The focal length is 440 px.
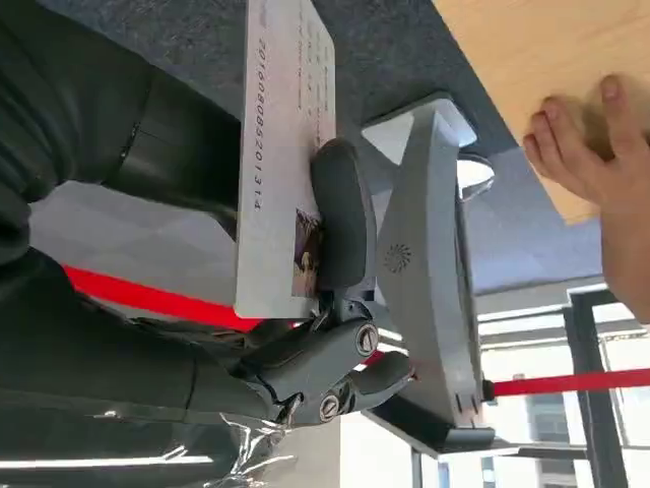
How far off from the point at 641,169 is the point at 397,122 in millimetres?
1105

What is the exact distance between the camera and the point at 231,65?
4.130 feet

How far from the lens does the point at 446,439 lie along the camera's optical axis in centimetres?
101.2

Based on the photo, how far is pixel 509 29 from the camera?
0.276m

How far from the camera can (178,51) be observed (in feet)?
3.970

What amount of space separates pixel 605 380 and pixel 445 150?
864mm

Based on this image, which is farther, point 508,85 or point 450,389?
point 450,389

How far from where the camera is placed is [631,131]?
0.311 metres

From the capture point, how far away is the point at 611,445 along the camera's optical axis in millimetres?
3013

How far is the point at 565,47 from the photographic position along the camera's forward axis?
11.34 inches

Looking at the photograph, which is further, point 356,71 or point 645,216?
point 356,71

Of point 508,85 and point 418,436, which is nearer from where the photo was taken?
point 508,85

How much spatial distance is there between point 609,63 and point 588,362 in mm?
3520

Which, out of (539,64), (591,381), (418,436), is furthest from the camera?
(591,381)

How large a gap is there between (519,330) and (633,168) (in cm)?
358.8

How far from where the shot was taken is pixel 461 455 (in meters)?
1.044

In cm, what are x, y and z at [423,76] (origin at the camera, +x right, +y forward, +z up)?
(27.9, 124.1, 47.5)

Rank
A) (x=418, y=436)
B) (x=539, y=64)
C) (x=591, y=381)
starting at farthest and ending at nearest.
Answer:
(x=591, y=381)
(x=418, y=436)
(x=539, y=64)

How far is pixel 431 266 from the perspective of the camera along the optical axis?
3.912 ft

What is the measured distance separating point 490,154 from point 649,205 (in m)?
1.325

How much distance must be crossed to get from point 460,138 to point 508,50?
127.3 cm

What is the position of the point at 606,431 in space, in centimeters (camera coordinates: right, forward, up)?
(201.5, 304.6, -134.1)

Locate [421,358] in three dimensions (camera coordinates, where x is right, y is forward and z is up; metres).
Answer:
(0.260, 1.164, -0.305)
